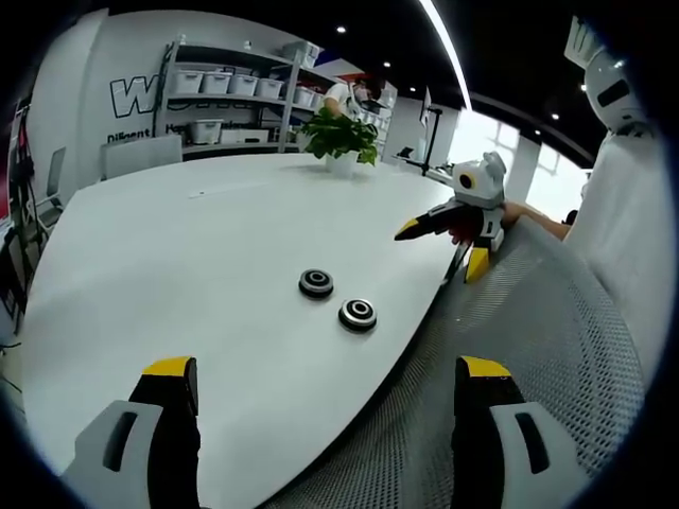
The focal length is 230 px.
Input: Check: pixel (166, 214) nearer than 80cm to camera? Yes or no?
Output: yes
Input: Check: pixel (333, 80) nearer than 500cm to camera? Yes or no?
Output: yes
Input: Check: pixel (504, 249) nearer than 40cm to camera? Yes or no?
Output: yes
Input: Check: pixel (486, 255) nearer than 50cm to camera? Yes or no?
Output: yes
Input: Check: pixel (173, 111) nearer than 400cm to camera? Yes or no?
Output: yes
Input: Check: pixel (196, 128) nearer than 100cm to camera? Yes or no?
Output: no
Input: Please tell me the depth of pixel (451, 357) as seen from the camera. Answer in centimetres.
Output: 19.9
